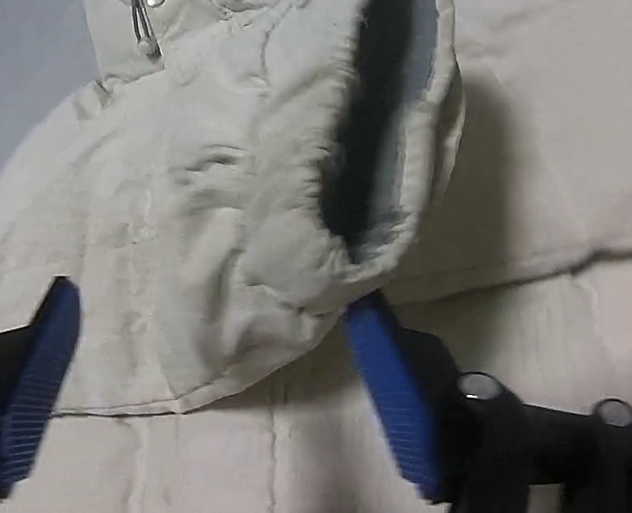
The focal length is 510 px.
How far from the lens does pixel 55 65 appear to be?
1.765ft

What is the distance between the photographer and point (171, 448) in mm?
233

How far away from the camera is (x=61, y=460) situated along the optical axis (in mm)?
252

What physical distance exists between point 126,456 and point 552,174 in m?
0.239

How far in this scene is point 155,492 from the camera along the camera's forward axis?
0.224 meters

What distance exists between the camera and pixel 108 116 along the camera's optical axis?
0.351m

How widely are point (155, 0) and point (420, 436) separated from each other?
1.170 feet

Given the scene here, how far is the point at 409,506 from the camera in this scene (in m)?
0.166

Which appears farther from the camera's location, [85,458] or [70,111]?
[70,111]

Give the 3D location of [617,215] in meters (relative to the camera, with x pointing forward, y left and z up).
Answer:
(0.161, -0.111, 0.009)

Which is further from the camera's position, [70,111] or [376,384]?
[70,111]

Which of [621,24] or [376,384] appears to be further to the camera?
[621,24]

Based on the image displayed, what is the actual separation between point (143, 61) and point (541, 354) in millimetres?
334

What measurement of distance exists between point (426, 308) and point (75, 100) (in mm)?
354

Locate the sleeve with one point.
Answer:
(301, 161)

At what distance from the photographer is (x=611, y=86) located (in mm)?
167

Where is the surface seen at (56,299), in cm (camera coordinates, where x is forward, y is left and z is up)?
(9.9, 5.5, -1.1)

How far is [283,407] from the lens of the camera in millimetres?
215

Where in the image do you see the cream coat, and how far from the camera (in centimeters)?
[301,447], 20.2 centimeters
